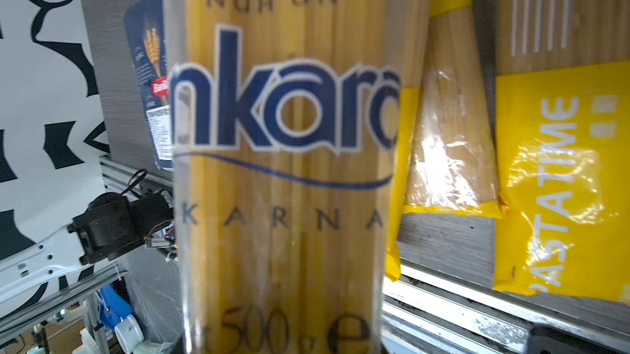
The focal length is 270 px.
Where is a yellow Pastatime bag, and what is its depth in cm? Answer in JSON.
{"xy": [593, 124], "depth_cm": 15.1}
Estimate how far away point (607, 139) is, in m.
0.15
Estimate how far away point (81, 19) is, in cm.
62.4
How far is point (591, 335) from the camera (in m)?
0.19
